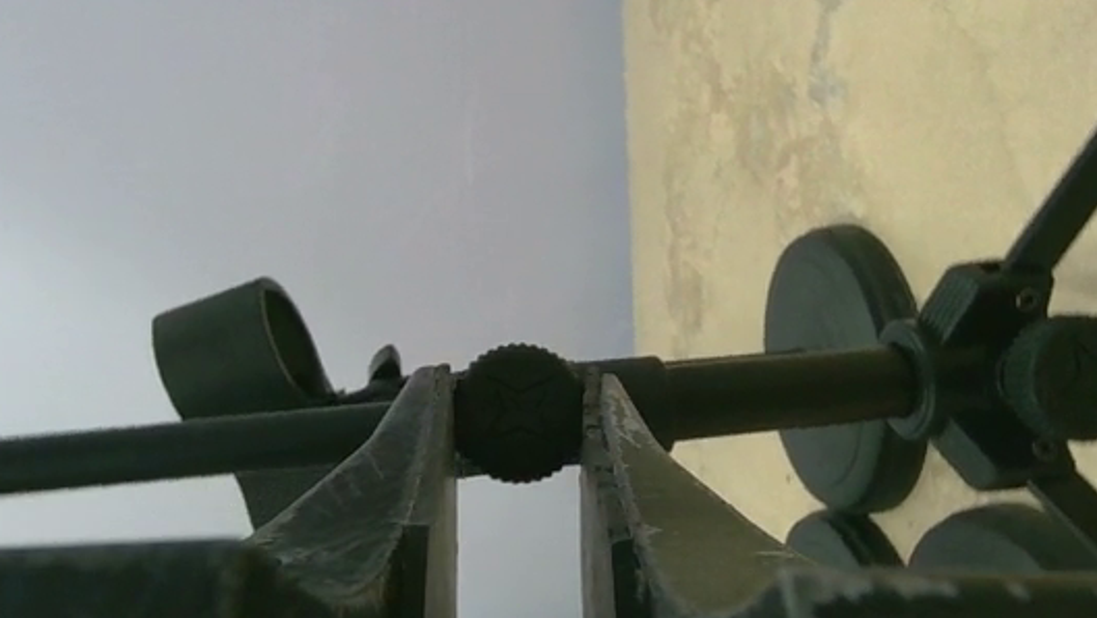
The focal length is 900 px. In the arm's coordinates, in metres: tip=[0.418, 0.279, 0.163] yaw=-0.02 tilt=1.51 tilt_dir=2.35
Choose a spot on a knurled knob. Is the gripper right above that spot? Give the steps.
Knurled knob: pixel (517, 415)
Where the gripper would land: (1004, 432)
Gap right in the image ≈ 0.013 m (as if seen from straight overhead; perspective puts the point's pixel left of the landing spot)
Gap up in the image ≈ 0.007 m
Image right, in the arm's axes = (cos(yaw), sin(yaw)) = (cos(-0.02), sin(-0.02)) = (1.000, -0.020)
Image up, in the arm's axes = (-sin(yaw), cos(yaw)) = (0.020, 1.000)
Move = gap right × image right + gap up × image up = 0.013 × (1.000, -0.020) + 0.007 × (0.020, 1.000) = (0.013, 0.007) m
New position = tip + move = (0.418, 0.279) + (0.013, 0.007) = (0.431, 0.286) m
Length of the move = √(0.013² + 0.007²) = 0.015 m
Lined up (within 0.02 m)? 0.015 < 0.02, so yes
